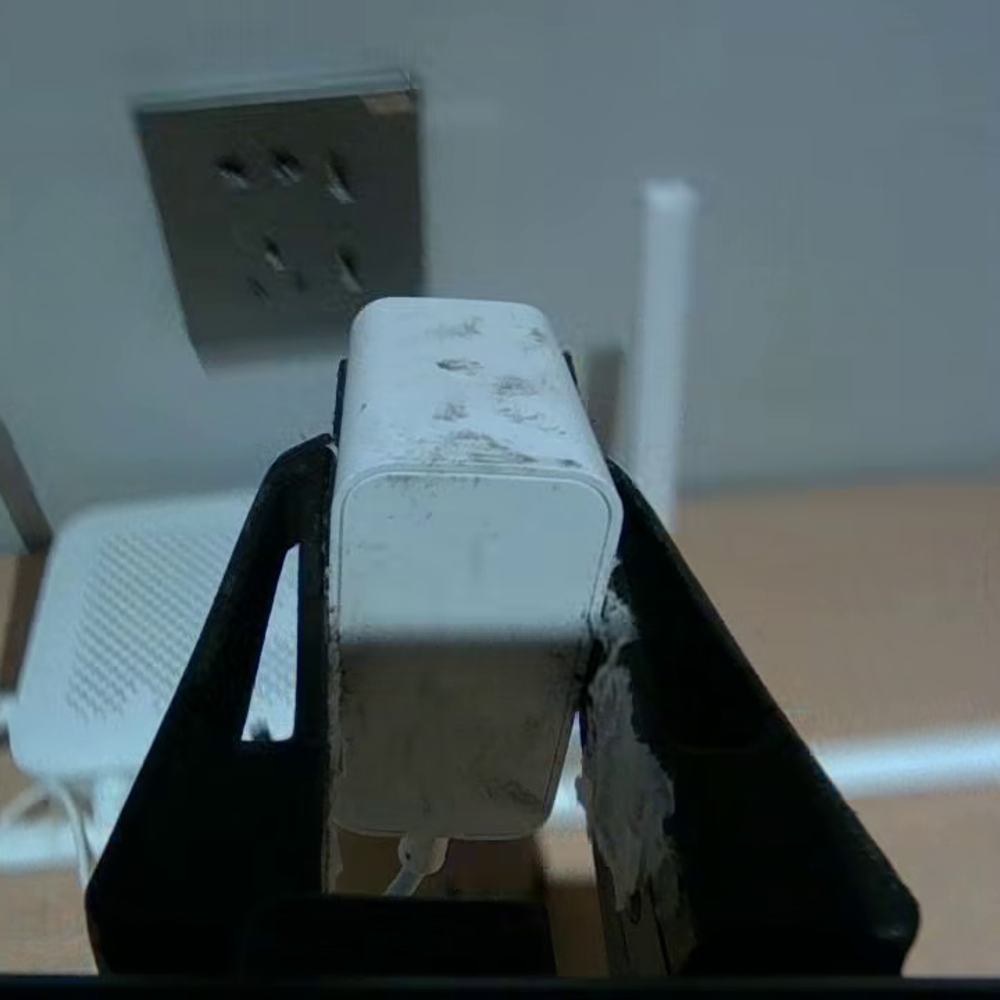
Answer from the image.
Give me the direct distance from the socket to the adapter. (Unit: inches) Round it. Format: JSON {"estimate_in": 8}
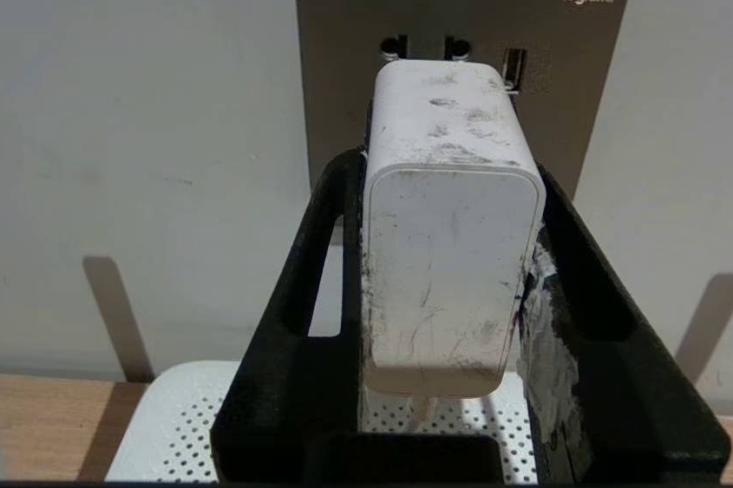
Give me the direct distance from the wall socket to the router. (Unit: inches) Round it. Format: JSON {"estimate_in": 6}
